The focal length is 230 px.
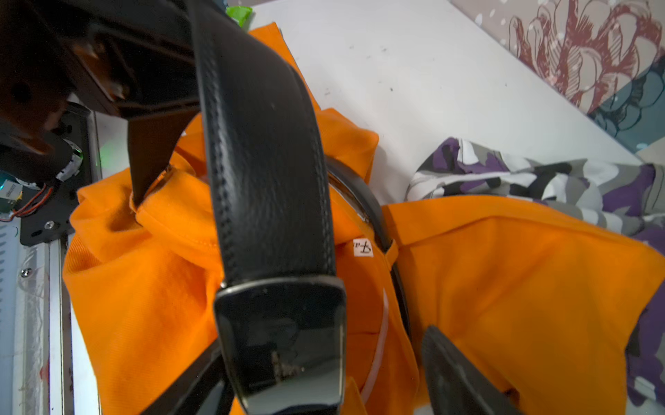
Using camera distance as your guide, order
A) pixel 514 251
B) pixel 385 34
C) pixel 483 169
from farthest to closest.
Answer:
pixel 385 34 > pixel 483 169 > pixel 514 251

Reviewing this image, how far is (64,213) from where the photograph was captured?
28.5 cm

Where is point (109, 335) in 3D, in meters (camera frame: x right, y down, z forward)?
(-0.162, 0.090, 0.171)

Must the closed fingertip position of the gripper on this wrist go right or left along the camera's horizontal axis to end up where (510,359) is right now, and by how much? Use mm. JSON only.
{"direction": "right", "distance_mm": 126}

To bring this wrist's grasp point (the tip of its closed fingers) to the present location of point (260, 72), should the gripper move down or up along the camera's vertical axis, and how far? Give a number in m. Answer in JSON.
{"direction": "up", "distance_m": 0.088}

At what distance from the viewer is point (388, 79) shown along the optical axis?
409 millimetres

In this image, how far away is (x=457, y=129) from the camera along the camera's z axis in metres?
0.365

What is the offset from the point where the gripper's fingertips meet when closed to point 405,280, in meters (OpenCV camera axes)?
(0.072, 0.017, 0.129)

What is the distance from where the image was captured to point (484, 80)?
0.414 meters

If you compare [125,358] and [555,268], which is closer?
[125,358]

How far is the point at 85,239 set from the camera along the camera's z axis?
196 mm

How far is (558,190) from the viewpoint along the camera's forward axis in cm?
23.2

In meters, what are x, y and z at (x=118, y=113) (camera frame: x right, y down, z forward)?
(-0.099, -0.040, 0.108)

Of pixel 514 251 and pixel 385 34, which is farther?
pixel 385 34

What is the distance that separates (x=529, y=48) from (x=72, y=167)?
77.9 centimetres

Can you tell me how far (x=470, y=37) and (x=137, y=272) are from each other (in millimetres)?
628

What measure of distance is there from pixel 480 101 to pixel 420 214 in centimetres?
28.2

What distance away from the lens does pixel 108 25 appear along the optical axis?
7.7 cm

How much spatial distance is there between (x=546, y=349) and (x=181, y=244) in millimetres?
265

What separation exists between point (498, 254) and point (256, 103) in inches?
8.98

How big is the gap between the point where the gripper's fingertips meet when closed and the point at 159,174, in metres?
0.150

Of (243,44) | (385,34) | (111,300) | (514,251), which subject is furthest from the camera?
(385,34)

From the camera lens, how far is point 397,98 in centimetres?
39.0

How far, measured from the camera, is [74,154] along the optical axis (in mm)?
311

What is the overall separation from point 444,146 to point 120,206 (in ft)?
1.235

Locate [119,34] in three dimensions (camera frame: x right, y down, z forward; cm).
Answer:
(-7.2, -5.4, 7.9)

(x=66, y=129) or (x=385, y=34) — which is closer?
(x=66, y=129)
